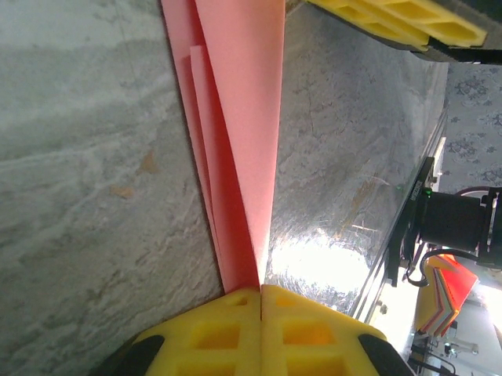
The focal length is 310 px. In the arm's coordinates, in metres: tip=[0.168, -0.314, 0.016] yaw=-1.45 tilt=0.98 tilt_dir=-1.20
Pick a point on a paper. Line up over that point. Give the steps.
Paper: at (227, 42)
Where the gripper would land: (240, 296)
Error right in the picture ≈ -0.007 m
Error up in the picture ≈ 0.072 m
Picture right, in the arm's axes = (cos(yaw), sin(yaw)) = (cos(-1.45), sin(-1.45)) = (0.121, -0.993)
Picture up, in the arm's axes = (-sin(yaw), cos(yaw)) = (0.993, 0.121)
Move = error right · picture right + error up · picture up = -0.007 · (0.121, -0.993) + 0.072 · (0.993, 0.121) = (0.071, 0.016) m
Target = tip + move = (0.168, -0.314) + (0.071, 0.016) = (0.239, -0.298) m
Distance to move = √(0.071² + 0.016²) = 0.073 m
Lined up to begin with (within 0.02 m)? 0.073 ≥ 0.02, so no
